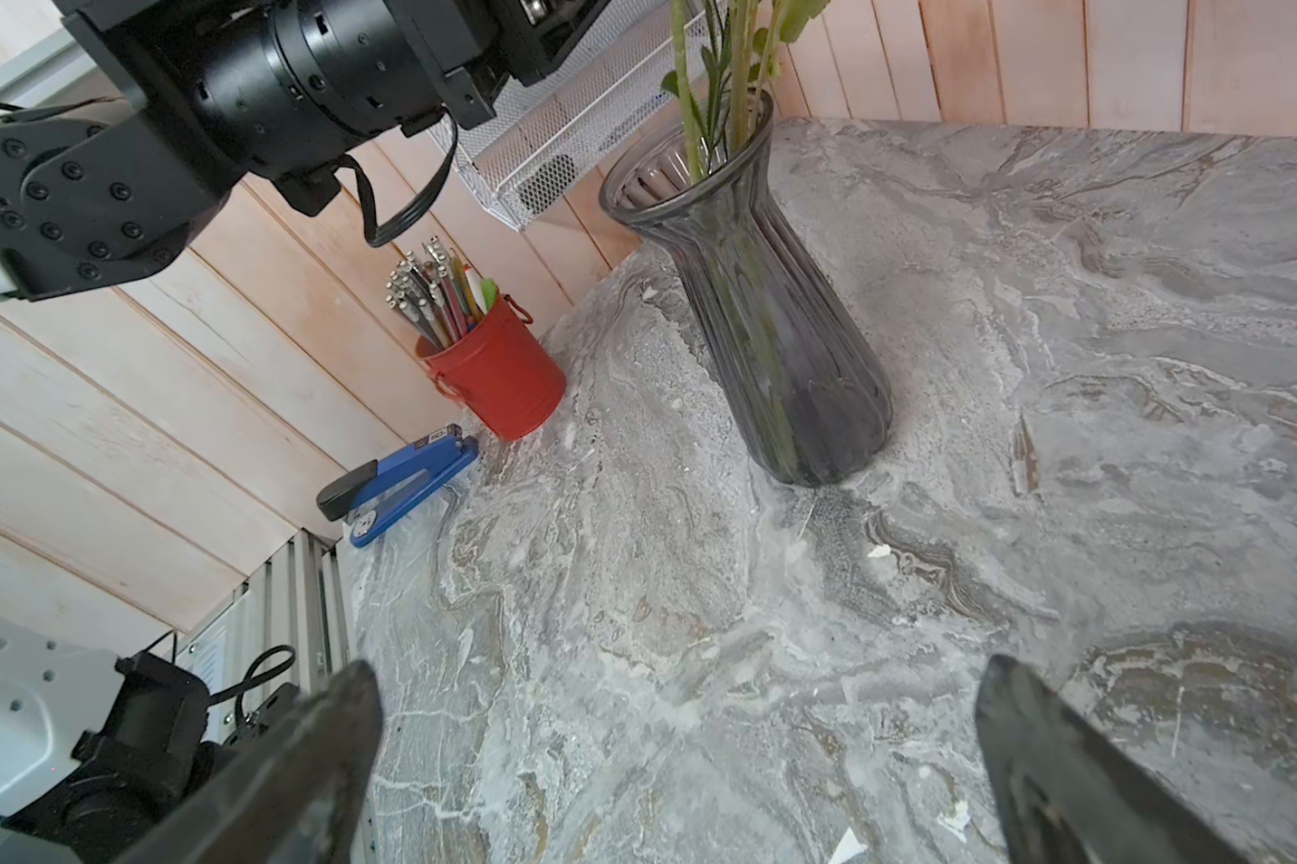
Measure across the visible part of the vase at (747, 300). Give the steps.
Physical size ≈ 22.6 cm
Opposite edges: (674, 125), (824, 483)
Apparent size = √((824 − 674)² + (483 − 125)²) = 388 px
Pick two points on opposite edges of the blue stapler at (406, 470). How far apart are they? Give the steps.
Physical size ≈ 15.0 cm
Opposite edges: (339, 521), (460, 430)
Apparent size = √((460 − 339)² + (521 − 430)²) = 151 px
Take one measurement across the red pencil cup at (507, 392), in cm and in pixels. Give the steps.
Physical size ≈ 11.2 cm
Opposite edges: (471, 331), (530, 432)
Apparent size = √((530 − 471)² + (432 − 331)²) = 117 px
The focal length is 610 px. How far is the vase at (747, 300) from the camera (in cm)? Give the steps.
Distance from the camera = focal length × physical size / apparent size = 610 × 22.6 / 388 = 35.5 cm
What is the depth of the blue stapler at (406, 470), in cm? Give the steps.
Distance from the camera = focal length × physical size / apparent size = 610 × 15.0 / 151 = 60.6 cm
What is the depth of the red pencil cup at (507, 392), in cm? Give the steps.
Distance from the camera = focal length × physical size / apparent size = 610 × 11.2 / 117 = 58.4 cm
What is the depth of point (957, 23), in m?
0.55
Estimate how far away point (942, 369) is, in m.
0.41
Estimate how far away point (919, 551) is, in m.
0.34
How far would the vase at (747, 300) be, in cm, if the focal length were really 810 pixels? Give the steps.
Distance from the camera = focal length × physical size / apparent size = 810 × 22.6 / 388 = 47.2 cm
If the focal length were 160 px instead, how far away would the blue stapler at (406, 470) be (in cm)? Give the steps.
Distance from the camera = focal length × physical size / apparent size = 160 × 15.0 / 151 = 15.9 cm
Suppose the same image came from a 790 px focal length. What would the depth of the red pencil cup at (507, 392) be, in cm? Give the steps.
Distance from the camera = focal length × physical size / apparent size = 790 × 11.2 / 117 = 75.6 cm
